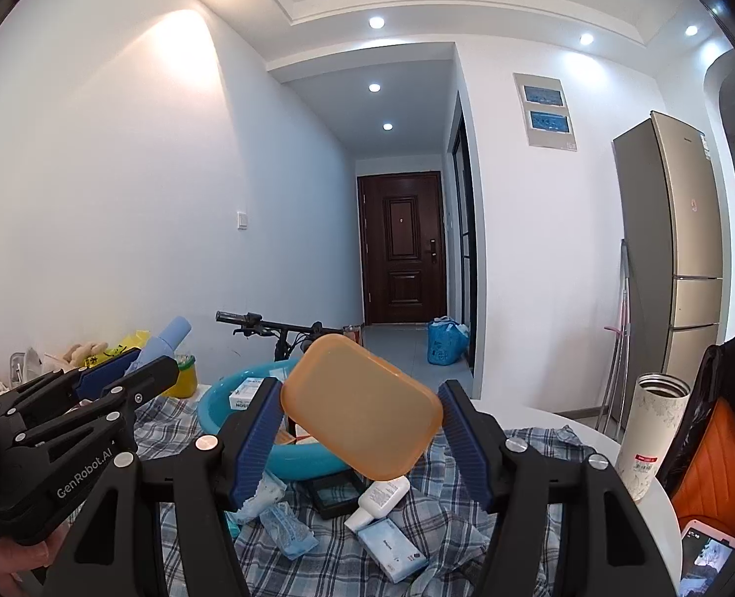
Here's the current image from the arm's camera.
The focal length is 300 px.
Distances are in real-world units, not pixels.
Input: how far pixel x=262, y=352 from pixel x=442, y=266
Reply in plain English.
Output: About 3.08 metres apart.
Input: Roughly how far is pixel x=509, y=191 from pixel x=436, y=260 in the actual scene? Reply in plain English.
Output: The distance is about 2.74 metres.
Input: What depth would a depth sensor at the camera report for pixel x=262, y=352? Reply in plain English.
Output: Close to 1.68 metres.
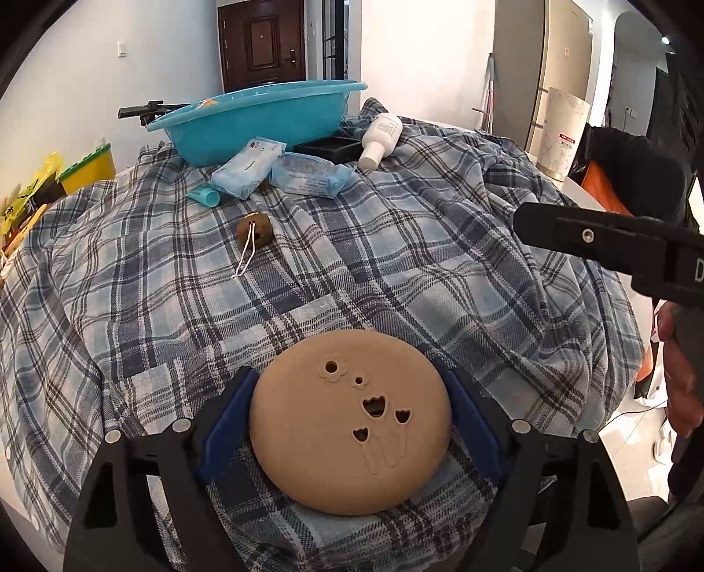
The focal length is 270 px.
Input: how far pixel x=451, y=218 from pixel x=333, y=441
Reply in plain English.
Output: About 0.19 metres apart.
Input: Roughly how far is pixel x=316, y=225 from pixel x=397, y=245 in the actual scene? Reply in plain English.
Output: The distance is about 0.06 metres.
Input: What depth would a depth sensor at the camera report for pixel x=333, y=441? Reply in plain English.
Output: Close to 0.09 metres.
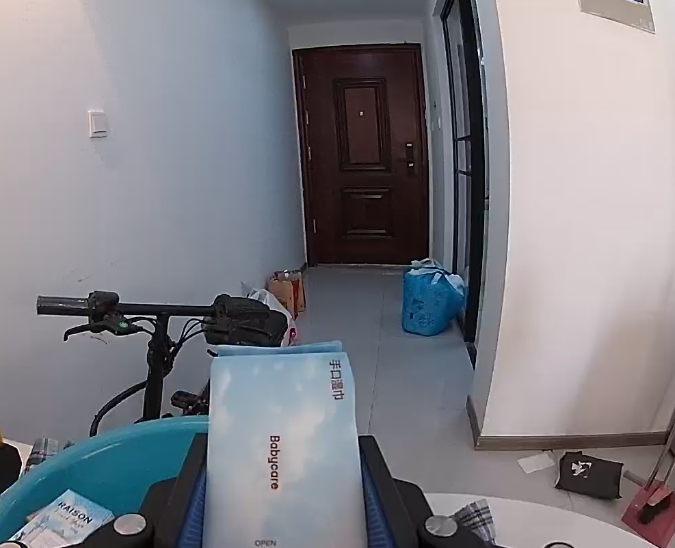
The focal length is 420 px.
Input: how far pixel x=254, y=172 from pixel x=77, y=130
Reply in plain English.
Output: About 1.64 metres apart.
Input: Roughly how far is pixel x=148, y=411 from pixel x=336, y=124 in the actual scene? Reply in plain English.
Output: The distance is about 3.54 metres.
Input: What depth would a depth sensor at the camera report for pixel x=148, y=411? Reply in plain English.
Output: Close to 0.77 metres.
